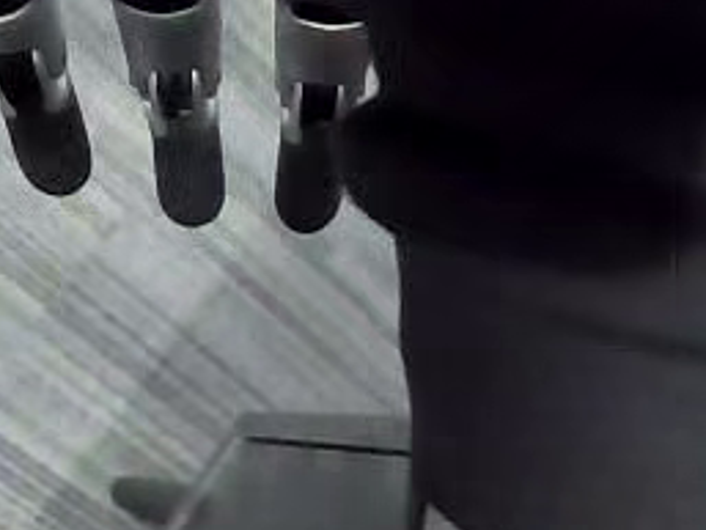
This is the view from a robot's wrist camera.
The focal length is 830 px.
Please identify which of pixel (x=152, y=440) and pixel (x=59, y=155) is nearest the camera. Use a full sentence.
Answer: Of pixel (x=152, y=440) and pixel (x=59, y=155), the camera is closer to pixel (x=59, y=155).
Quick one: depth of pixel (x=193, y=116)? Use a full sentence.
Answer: Pixel (x=193, y=116) sits 6.5 inches from the camera.
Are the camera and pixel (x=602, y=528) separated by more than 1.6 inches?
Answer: yes
